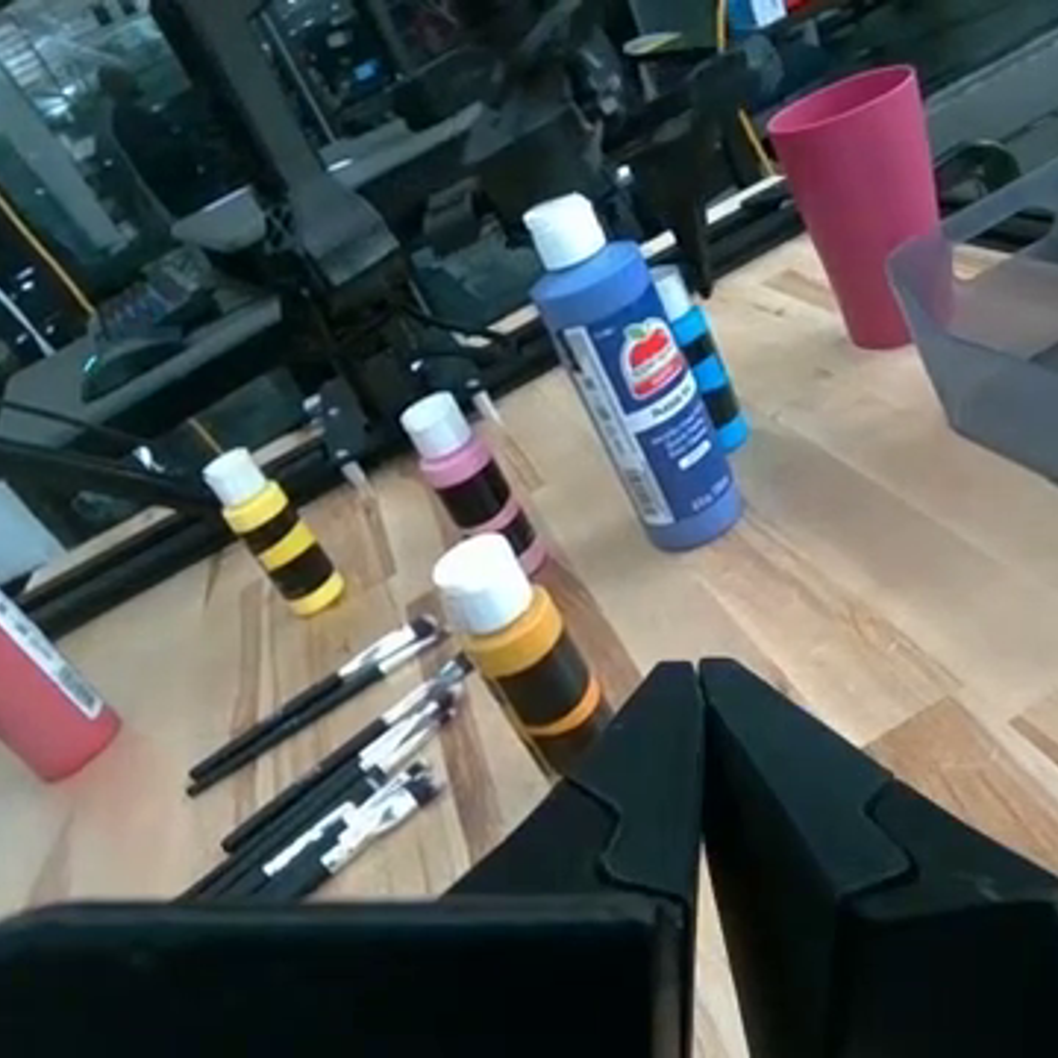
Which side of the image would the red cup move toward on its way to the blue bottle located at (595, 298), the left or the right?
1. left
2. right
1. left
Is the blue bottle less than 9.1 centimeters wide from edge to edge?
1. Yes
2. No
1. Yes
Does the red cup need to move down or up in the image so that it reaches the blue bottle?
1. down
2. up
1. down
